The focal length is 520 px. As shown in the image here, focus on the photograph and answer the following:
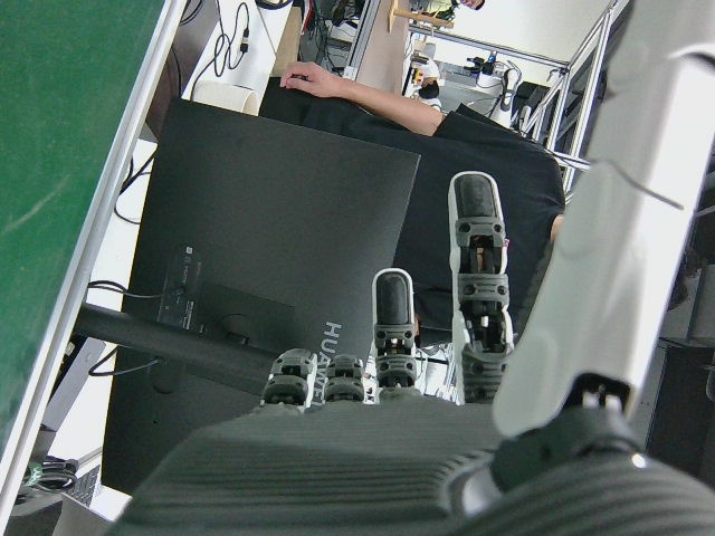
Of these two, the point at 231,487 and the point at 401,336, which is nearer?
the point at 231,487

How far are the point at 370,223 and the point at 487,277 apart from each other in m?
0.43

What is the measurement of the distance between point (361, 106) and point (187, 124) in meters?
0.82

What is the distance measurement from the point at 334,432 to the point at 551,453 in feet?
0.12

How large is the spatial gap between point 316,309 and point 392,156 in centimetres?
20.0

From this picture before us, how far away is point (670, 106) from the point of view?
6.8 cm

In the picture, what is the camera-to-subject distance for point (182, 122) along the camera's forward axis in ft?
2.06

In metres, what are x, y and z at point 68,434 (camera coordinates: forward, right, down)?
(0.795, -0.448, 0.252)

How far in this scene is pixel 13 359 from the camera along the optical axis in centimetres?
21.9

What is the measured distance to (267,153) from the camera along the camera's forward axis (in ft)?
2.02

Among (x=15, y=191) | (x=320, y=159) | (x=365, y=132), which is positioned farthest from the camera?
(x=365, y=132)

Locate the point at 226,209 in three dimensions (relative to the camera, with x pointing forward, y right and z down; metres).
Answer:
(0.627, -0.161, -0.075)

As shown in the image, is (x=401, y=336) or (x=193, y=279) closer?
(x=401, y=336)

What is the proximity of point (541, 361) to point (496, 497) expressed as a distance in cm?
1.9

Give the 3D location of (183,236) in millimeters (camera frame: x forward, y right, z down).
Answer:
(637, -216, -43)

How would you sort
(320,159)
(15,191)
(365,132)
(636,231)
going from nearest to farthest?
1. (636,231)
2. (15,191)
3. (320,159)
4. (365,132)

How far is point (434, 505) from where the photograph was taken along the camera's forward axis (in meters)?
0.07

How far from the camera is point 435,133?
53.16 inches

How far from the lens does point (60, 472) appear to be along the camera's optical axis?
653 mm

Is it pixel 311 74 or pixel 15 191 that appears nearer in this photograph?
pixel 15 191

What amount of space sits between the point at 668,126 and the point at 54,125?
0.21m

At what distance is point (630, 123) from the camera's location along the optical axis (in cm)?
7.1

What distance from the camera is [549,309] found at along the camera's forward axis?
7.3 cm
